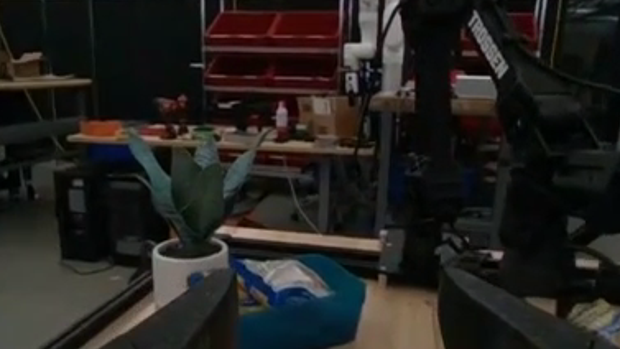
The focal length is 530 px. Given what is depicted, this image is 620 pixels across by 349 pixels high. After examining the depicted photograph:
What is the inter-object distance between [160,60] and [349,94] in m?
2.090

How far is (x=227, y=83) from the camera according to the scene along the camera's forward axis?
3.849 meters

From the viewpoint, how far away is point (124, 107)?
4528mm

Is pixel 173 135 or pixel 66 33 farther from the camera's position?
pixel 66 33

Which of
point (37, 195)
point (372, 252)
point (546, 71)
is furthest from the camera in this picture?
point (37, 195)

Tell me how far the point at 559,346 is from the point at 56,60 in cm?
511.7

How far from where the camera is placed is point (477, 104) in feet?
8.796

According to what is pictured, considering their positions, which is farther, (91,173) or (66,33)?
(66,33)

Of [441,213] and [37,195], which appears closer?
[441,213]

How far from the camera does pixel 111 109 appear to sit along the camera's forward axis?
4.532 m

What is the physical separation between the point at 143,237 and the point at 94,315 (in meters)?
2.747

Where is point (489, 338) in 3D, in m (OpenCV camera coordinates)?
(0.029, 0.026, 0.084)

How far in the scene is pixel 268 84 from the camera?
373.7 cm

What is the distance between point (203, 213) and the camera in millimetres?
668

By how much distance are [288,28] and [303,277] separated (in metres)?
3.570

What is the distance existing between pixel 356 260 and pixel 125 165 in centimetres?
285.6

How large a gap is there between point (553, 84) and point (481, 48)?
0.098 meters

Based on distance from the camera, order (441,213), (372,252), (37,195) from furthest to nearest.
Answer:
(37,195)
(372,252)
(441,213)

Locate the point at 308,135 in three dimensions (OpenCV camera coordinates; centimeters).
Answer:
(-1.2, -23.4, 331.6)

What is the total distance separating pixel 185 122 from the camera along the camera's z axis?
325.9 cm

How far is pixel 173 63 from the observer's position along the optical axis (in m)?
4.527

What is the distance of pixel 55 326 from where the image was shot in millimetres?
2351

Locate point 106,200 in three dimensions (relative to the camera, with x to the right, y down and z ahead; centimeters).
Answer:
(-127.2, 16.1, 328.7)
